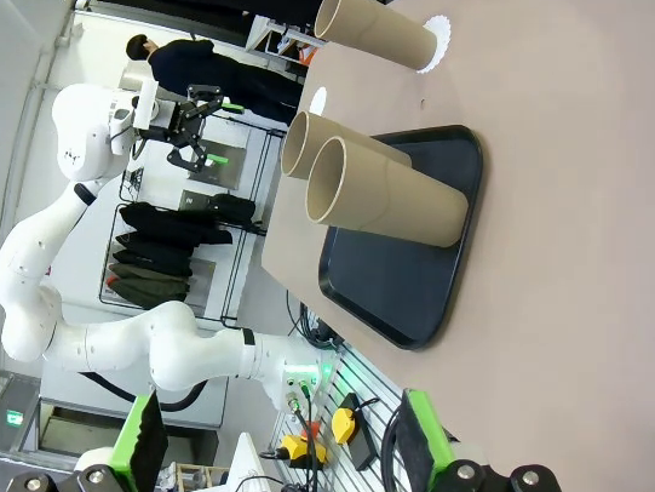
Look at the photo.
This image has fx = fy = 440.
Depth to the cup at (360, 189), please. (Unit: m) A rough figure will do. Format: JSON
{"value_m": 0.38}
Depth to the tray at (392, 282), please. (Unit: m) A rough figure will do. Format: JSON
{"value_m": 0.55}
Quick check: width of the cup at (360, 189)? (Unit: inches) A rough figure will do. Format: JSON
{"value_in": 3}
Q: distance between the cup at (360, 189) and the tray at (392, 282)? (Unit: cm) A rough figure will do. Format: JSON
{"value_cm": 21}
